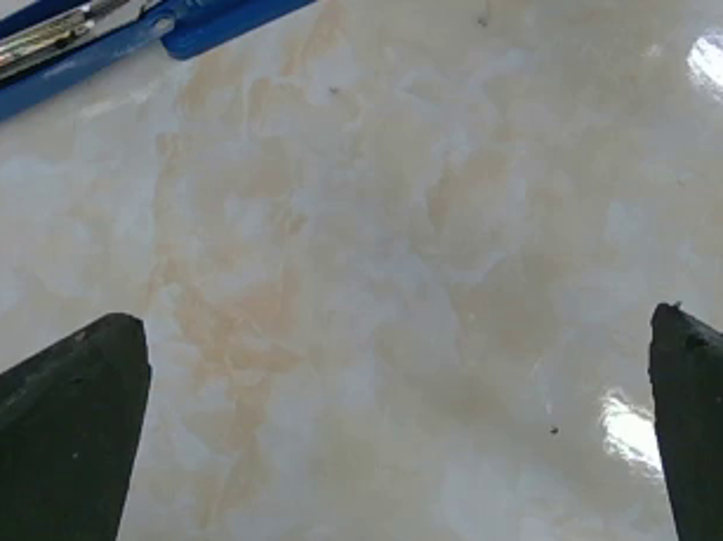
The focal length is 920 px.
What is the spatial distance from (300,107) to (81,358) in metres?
0.19

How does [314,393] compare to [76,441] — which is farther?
[314,393]

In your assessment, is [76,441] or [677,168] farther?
[677,168]

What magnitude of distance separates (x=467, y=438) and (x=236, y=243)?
9.7 centimetres

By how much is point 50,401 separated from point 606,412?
0.20 metres

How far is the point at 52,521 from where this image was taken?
0.11 metres

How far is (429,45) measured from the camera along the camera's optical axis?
29.8 cm

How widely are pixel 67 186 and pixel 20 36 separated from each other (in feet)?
0.17

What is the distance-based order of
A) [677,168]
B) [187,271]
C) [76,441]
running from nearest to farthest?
[76,441], [677,168], [187,271]

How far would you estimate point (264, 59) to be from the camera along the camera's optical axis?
0.31 meters

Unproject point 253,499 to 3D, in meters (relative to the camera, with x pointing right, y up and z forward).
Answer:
(-0.034, -0.072, 0.295)

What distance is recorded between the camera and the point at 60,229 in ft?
1.02

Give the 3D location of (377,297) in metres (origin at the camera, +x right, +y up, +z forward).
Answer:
(0.005, -0.008, 0.295)

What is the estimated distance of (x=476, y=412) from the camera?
288 millimetres

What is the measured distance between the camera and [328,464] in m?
0.29

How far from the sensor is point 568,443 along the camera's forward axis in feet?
0.93

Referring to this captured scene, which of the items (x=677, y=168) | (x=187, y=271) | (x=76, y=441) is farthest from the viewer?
(x=187, y=271)

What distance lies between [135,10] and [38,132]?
5.9cm

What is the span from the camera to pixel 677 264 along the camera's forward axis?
0.925 ft

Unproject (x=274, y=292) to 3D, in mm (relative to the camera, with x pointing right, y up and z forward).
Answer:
(-28, -7, 299)

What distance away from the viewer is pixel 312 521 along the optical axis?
0.29 meters

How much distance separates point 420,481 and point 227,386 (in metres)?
0.07
